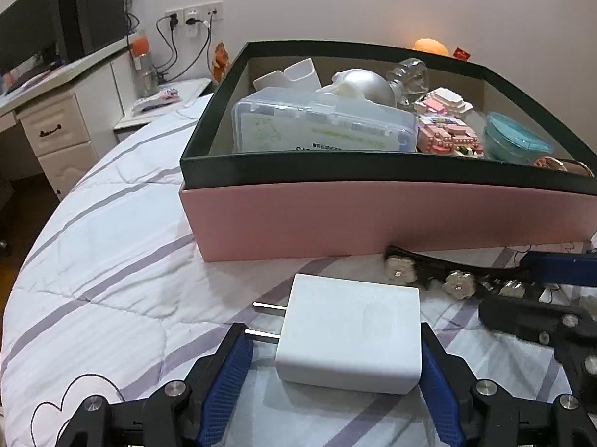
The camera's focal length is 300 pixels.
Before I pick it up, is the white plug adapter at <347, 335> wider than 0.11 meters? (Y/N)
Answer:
N
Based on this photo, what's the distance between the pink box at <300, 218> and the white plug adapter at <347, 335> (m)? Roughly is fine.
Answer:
~0.06 meters
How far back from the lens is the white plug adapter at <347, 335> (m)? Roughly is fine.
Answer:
~0.10 meters
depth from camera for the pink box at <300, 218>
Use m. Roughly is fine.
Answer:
~0.13 meters
